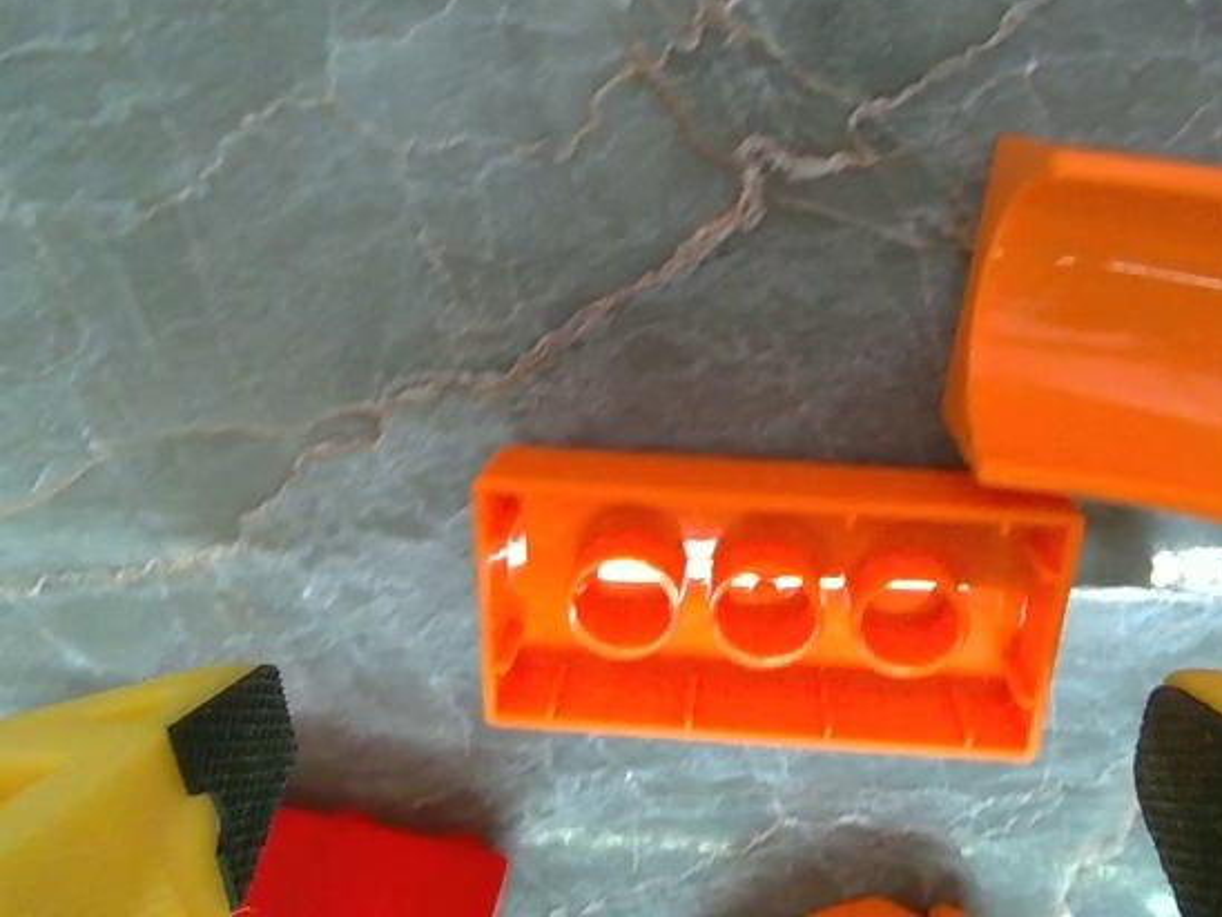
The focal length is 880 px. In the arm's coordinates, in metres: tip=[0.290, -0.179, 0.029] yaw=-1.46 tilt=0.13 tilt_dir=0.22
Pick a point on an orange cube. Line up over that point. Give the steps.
Orange cube: pixel (826, 605)
Where the gripper would land: (715, 660)
Offset right in the image ≈ 0.012 m
Offset up in the image ≈ 0.004 m
Image right, in the arm's axes = (cos(yaw), sin(yaw)) = (cos(-1.46), sin(-1.46)) = (0.111, -0.994)
Image up, in the arm's axes = (-sin(yaw), cos(yaw)) = (0.994, 0.111)
Move = offset right × image right + offset up × image up = 0.012 × (0.111, -0.994) + 0.004 × (0.994, 0.111) = (0.005, -0.011) m
Target = tip + move = (0.290, -0.179) + (0.005, -0.011) = (0.295, -0.190) m
Length of the move = √(0.005² + (-0.011)²) = 0.012 m
Lined up to begin with (within 0.02 m)? 0.012 < 0.02, so yes
